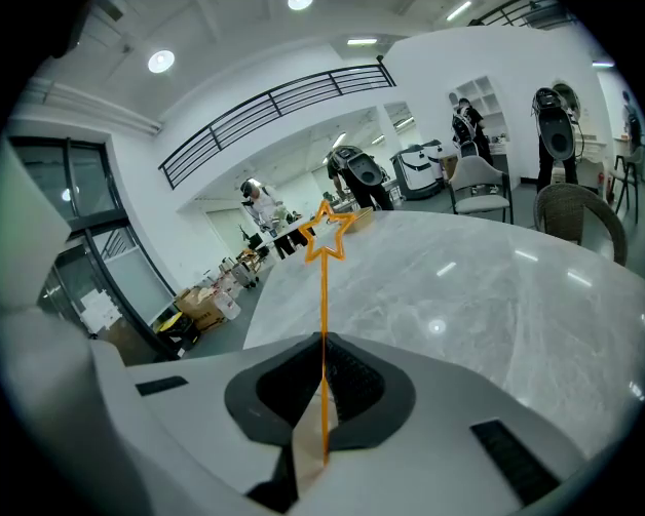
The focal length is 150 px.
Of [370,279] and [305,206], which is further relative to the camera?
[305,206]

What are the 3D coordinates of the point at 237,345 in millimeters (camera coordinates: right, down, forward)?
(-1002, 1028, 1560)

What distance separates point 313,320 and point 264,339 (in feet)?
0.434

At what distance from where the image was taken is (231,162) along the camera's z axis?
2763 millimetres

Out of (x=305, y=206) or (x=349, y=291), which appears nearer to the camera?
(x=349, y=291)

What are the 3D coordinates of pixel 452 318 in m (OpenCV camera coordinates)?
(0.182, 0.085, 0.171)

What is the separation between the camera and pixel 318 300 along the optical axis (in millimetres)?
371

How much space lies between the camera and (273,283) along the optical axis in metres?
0.600

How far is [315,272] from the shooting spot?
510 mm

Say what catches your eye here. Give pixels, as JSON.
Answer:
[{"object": "star", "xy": [327, 238]}]

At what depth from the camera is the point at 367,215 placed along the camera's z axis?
675 millimetres

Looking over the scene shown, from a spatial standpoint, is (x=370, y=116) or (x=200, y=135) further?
(x=370, y=116)

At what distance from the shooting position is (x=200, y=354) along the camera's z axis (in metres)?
1.651

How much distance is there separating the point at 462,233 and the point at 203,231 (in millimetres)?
5142

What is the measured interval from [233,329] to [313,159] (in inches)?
211.50

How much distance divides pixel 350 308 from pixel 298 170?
228.25 inches

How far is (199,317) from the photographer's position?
2.148 m

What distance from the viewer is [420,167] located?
2493mm
